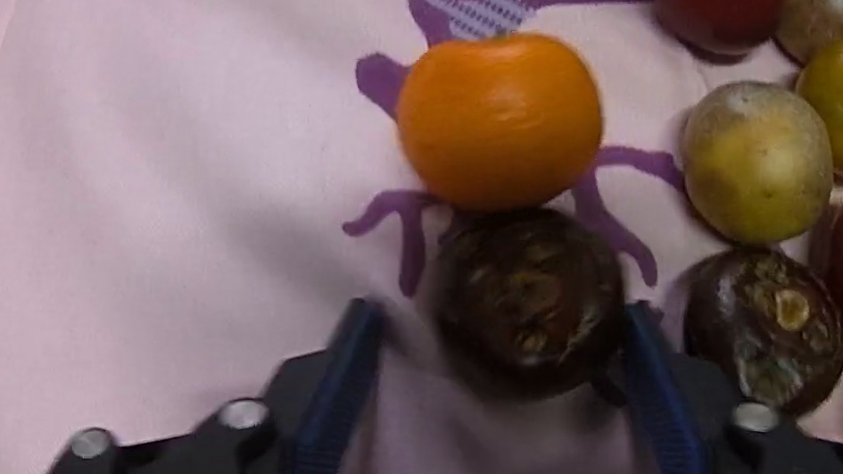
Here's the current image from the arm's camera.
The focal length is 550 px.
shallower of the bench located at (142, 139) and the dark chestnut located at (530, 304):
The dark chestnut
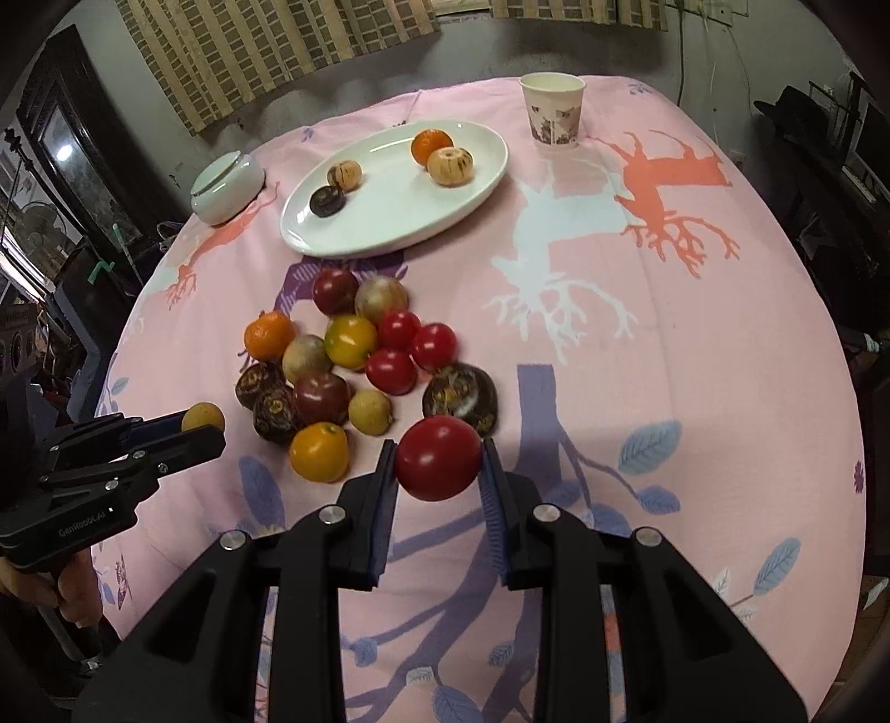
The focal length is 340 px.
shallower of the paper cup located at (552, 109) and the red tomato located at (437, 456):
The red tomato
